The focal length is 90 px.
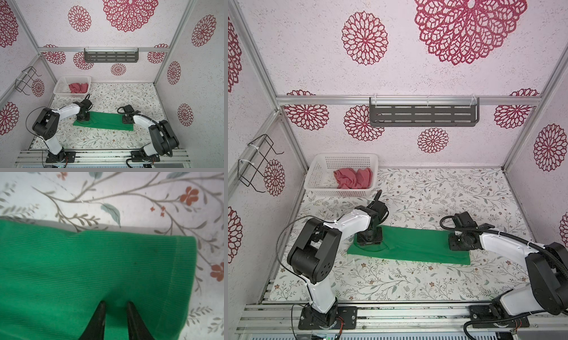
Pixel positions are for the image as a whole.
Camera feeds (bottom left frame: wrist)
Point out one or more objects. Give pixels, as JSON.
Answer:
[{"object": "hem", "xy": [176, 273]}]

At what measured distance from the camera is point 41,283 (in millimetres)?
101

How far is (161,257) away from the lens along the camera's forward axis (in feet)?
0.286

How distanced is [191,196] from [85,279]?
12.5 centimetres

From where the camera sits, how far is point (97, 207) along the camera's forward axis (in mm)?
96

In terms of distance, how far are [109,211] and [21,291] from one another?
0.120 m

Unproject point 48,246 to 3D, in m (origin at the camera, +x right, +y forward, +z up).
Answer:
(-0.063, 0.097, 0.009)

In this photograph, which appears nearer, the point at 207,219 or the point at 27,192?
the point at 207,219

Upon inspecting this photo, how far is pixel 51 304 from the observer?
0.102 metres

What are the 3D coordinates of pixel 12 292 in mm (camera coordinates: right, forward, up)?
(-105, 106, -37)

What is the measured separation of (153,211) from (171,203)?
0.017 meters

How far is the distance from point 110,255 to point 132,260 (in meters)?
0.022

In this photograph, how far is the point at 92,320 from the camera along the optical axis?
71 mm

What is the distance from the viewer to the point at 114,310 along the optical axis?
95mm

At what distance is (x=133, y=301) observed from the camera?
92 millimetres

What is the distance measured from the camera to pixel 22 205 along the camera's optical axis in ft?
0.348
